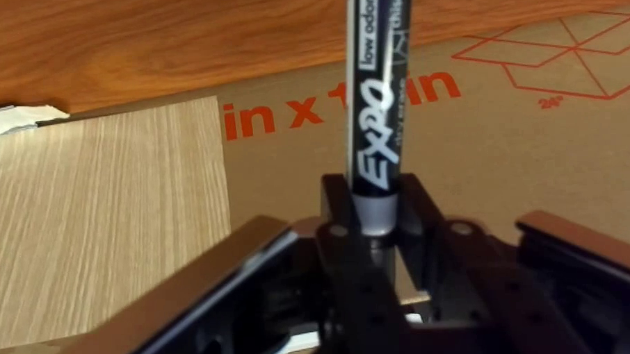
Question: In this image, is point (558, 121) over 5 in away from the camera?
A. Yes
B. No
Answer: A

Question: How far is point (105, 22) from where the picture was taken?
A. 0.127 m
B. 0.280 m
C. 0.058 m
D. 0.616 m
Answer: B

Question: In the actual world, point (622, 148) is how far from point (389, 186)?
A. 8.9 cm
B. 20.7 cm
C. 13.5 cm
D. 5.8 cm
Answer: B

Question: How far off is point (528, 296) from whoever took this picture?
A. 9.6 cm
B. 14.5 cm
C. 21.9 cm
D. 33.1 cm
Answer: A

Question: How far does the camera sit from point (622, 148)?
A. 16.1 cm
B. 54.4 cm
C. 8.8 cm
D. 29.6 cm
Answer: D

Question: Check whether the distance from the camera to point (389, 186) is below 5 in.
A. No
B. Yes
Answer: A

